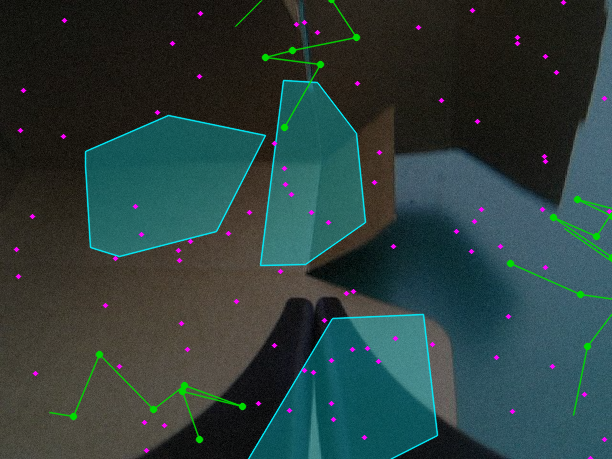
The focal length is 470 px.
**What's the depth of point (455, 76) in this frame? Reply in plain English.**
In this image, the depth of point (455, 76) is roughly 12.4 in.

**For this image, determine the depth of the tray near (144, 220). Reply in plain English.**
Looking through the camera, the tray near (144, 220) is about 14.8 in away.

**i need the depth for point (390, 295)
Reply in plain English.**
The photo places point (390, 295) at a depth of 12.8 in.

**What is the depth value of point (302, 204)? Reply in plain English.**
The distance between the camera and point (302, 204) comes out to 14.6 in.

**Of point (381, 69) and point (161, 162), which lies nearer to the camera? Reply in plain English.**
Looking at point (381, 69) and point (161, 162), the camera sits closer to point (381, 69).

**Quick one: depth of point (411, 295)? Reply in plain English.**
The estimated depth of point (411, 295) from the camera is 12.8 in.

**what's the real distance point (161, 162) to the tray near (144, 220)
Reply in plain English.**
As the crow flies, point (161, 162) to the tray near (144, 220) is 2.1 in.

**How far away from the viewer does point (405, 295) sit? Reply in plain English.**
The camera sees point (405, 295) at a depth of 12.8 in.

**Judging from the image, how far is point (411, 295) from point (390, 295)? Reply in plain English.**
A straight line from point (411, 295) to point (390, 295) would be 0.6 in long.

